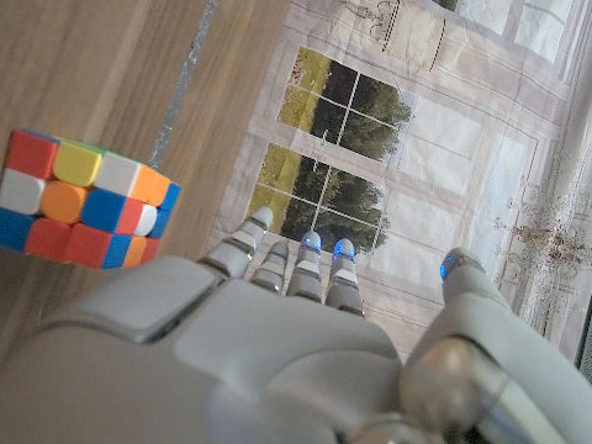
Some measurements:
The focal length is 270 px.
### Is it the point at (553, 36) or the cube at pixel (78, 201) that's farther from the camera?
It's the point at (553, 36).

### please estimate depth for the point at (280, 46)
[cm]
Roughly 55.9 cm from the viewpoint.

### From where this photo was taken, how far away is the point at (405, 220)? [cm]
Looks like 54.2 cm.

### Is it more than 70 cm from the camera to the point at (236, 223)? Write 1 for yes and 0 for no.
0

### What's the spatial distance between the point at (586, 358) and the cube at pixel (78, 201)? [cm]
I'd say 175.3 cm.

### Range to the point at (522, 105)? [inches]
Around 21.7 in.

